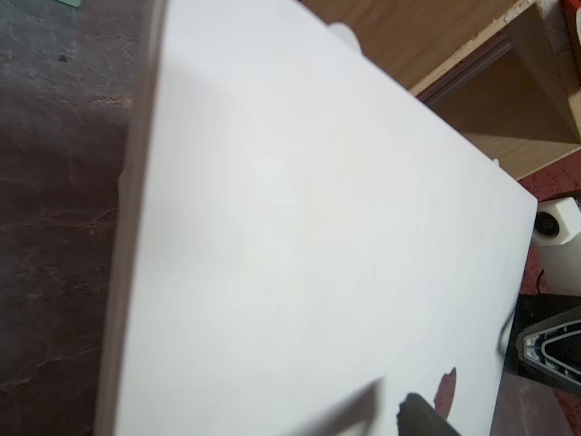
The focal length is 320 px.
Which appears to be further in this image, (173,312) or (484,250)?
(484,250)

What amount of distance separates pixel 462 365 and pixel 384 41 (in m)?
0.274

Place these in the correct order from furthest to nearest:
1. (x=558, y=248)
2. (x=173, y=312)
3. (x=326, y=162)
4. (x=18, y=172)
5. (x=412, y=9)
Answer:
1. (x=412, y=9)
2. (x=558, y=248)
3. (x=18, y=172)
4. (x=326, y=162)
5. (x=173, y=312)

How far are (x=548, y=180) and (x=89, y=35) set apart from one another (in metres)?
0.817

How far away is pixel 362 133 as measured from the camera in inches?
2.97

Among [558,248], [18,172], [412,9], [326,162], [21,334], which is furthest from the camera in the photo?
[412,9]

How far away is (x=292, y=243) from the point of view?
63mm

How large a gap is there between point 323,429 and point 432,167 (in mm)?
79

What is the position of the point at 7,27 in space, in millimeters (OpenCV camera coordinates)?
(-156, -98, 170)

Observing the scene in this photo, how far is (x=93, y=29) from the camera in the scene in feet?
0.698

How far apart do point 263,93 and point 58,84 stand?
184mm

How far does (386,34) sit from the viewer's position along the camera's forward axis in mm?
320

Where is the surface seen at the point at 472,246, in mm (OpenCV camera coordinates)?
(82, 12, 152)

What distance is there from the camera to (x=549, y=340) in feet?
0.740

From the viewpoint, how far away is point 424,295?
116 mm

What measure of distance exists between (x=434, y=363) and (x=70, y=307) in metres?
0.156

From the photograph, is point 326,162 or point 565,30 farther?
point 565,30

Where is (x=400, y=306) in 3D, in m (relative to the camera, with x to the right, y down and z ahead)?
(0.034, 0.026, 0.101)

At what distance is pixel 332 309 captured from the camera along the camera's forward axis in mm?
75

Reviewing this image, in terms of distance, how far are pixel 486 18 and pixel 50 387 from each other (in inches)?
13.65

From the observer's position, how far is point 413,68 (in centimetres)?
29.7

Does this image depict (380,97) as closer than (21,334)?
Yes

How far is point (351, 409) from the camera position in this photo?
87mm
